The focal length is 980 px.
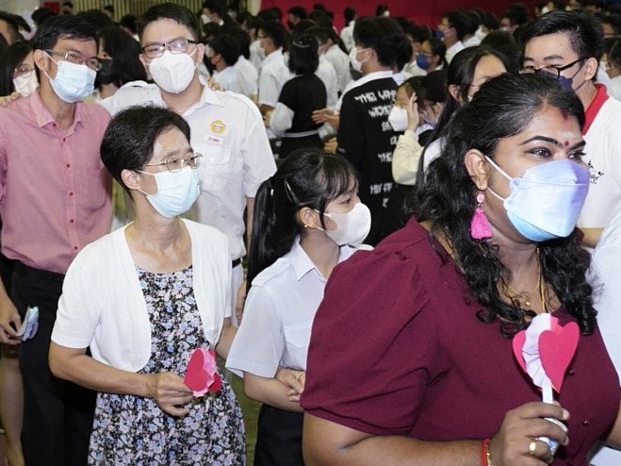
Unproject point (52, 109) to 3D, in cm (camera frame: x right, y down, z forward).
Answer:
(-94, -44, 350)

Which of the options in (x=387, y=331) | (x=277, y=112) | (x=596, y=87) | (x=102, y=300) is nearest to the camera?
(x=387, y=331)

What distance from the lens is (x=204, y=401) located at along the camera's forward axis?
267cm

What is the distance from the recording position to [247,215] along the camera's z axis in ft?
13.6

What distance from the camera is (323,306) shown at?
1.71 metres

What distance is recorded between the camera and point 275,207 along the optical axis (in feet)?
8.76

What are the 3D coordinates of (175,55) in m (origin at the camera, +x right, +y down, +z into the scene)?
(-0.53, -0.69, 3.82)

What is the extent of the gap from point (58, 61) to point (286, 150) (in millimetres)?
3875

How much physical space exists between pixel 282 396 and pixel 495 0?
59.1 feet

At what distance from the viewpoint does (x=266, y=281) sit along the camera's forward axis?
8.37 ft

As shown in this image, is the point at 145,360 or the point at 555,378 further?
the point at 145,360

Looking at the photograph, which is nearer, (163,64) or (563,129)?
(563,129)

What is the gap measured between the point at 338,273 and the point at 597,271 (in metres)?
0.70

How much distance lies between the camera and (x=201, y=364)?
2.48m

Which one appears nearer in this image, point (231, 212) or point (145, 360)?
point (145, 360)

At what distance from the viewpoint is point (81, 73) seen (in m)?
3.47

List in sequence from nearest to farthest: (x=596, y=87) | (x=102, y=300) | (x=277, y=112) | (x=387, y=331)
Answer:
(x=387, y=331) < (x=102, y=300) < (x=596, y=87) < (x=277, y=112)

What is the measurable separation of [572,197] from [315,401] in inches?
23.2

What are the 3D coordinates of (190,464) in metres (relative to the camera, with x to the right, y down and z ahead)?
(-0.33, 0.64, 2.66)

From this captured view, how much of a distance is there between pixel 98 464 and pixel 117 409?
185 mm

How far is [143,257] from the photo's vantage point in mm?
2655

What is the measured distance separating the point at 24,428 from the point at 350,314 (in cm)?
219

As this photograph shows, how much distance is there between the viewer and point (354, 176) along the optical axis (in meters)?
2.65
